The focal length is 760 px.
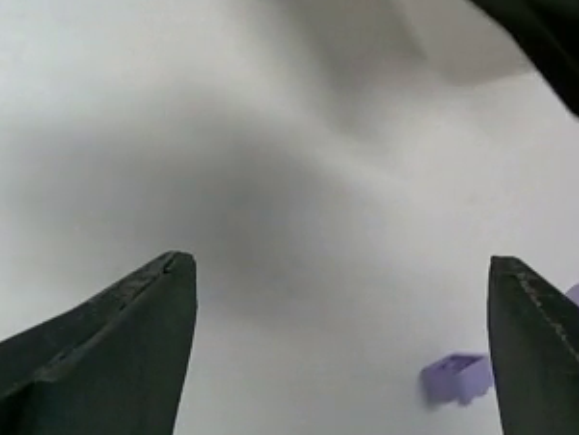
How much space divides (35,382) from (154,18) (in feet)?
1.044

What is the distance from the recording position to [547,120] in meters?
0.591

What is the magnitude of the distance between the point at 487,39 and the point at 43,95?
210mm

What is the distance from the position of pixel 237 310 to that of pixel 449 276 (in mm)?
169

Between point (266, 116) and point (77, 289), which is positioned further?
point (266, 116)

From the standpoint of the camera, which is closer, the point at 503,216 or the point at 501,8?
the point at 501,8

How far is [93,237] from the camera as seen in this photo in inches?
13.91

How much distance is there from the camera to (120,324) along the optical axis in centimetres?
10.9

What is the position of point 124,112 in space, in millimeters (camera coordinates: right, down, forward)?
(-78, -50, 367)

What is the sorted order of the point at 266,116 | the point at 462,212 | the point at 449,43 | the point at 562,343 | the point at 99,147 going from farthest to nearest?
the point at 462,212
the point at 266,116
the point at 449,43
the point at 99,147
the point at 562,343

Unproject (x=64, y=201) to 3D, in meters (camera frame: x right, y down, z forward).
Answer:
(-0.099, -0.008, 0.346)

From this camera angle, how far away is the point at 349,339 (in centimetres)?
44.2

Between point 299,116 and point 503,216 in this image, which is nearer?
point 299,116

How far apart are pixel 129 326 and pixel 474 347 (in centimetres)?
43.1

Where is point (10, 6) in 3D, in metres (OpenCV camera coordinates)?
(-0.121, -0.092, 0.338)

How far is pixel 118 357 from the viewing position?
10.9cm

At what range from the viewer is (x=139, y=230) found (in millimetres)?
368

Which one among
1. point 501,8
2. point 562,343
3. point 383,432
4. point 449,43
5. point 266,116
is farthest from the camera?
point 383,432

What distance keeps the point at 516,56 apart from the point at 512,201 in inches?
8.33

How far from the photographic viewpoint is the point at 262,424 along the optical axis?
401 mm

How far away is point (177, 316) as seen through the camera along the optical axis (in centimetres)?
14.2

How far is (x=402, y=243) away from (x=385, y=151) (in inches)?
2.34

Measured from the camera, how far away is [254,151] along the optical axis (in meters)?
0.413
